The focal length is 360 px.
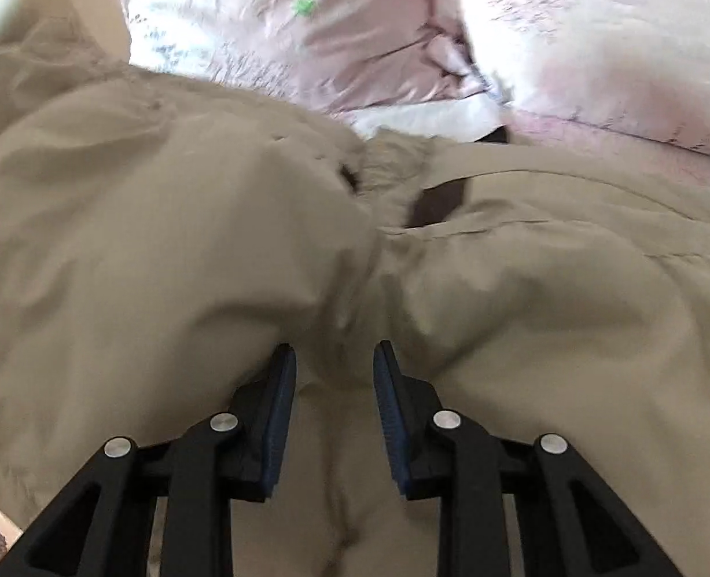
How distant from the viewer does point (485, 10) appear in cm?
23.8

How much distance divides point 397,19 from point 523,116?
154 millimetres

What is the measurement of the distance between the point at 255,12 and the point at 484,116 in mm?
247

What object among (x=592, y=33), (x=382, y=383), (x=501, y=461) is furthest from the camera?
(x=592, y=33)

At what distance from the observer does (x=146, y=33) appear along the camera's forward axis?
302 millimetres

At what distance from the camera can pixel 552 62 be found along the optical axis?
232 millimetres

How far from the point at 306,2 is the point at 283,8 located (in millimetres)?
23

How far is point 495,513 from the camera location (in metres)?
0.05

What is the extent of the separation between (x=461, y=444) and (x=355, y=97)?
337mm

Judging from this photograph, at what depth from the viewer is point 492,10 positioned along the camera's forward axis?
0.764 ft

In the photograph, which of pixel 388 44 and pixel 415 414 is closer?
pixel 415 414

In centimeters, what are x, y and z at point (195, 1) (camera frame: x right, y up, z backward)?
(-16.7, 30.5, -26.0)

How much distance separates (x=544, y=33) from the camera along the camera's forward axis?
0.22 meters

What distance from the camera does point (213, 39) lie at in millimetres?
284

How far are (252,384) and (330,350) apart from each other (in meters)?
0.04

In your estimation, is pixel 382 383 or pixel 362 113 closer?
pixel 382 383

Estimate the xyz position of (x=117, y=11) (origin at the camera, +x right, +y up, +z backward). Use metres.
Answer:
(-0.404, 0.470, -0.365)

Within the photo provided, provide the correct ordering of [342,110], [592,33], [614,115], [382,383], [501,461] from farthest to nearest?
[342,110] > [614,115] > [592,33] > [382,383] > [501,461]

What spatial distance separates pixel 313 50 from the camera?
280 millimetres

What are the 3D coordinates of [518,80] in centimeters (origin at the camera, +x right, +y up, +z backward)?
(15.7, 19.0, -26.7)

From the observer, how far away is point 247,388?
0.297 feet

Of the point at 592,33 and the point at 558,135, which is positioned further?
the point at 558,135

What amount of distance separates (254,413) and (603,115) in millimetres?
362
